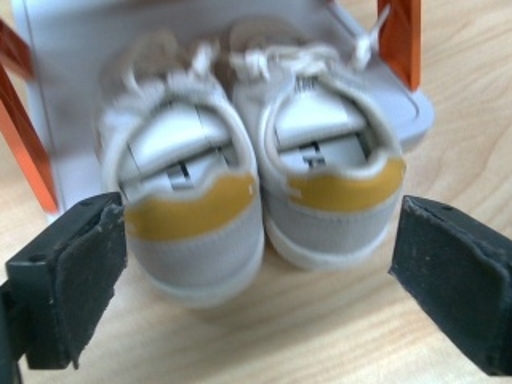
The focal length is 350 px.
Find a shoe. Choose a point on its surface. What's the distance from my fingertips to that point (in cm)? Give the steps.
Where the fingertips would meet: pixel (255, 215), depth: about 11.4 cm
Shoe: pixel (325, 143), depth: about 15.5 cm
Forward = object depth - fingertip depth = 15.5 - 11.4 = 4.1 cm
Right of the fingertips: about 3.5 cm
Down from the fingertips: about -2.9 cm
Straight-line distance = sqrt(forward^2 + right^2 + down^2) = sqrt(4.1^2 + 3.5^2 + (-2.9)^2) = 6.1 cm
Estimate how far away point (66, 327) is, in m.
0.067
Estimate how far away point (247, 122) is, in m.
0.152
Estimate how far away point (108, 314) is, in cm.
17.3
